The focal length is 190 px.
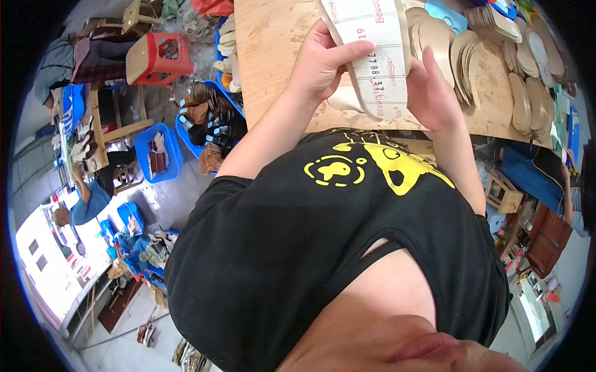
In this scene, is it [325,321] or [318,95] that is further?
[318,95]

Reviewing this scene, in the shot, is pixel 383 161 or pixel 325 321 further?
pixel 383 161

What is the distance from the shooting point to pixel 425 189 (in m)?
0.170

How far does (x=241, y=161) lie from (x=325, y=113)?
38.4cm

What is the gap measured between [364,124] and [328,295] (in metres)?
0.562

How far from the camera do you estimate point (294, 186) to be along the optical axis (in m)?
0.175

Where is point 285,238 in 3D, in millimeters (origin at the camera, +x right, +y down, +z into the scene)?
(-15, 39, 147)

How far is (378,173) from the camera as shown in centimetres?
19.1

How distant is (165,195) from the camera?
1895 millimetres

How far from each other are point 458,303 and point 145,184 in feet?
9.351

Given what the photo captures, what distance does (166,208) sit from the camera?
2.019 meters

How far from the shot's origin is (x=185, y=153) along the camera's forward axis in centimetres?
156.6

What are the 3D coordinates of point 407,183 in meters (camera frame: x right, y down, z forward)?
(0.103, -0.004, 0.173)

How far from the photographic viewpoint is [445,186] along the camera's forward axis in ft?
0.573

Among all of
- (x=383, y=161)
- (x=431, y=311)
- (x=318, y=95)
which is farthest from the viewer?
(x=318, y=95)

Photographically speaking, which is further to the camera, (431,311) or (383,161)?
(383,161)

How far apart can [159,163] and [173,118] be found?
0.488 m

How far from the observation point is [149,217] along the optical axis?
86.26 inches

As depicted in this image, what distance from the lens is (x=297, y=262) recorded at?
0.459ft

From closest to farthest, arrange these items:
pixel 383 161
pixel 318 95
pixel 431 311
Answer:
pixel 431 311 → pixel 383 161 → pixel 318 95

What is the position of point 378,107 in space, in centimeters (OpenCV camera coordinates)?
(10.0, -10.9, 22.9)

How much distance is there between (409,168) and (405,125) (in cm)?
48.1

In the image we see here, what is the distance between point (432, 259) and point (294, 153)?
0.190 m
